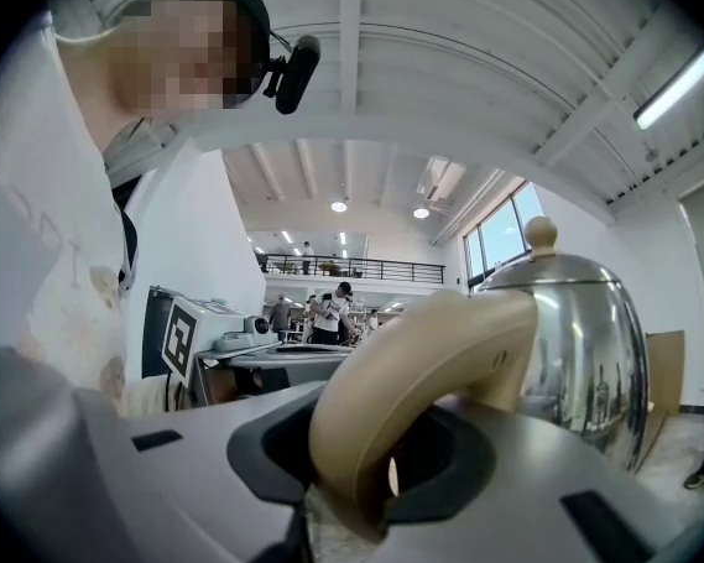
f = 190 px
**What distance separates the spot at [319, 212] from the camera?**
About 667cm.

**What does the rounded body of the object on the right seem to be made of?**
It seems to be made of shiny, polished metal.

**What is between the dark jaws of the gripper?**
The curved beige handle of the kettle is between the jaws.

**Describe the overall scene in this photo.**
A gripper is at the handle of a shiny kettle in a large, bright indoor space with white walls and a white beamed ceiling. A person with a blurred face leans in at the upper left, and other people are in the background. An upper level with a dark railing is visible beyond them.

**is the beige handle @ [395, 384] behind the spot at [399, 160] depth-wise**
No.

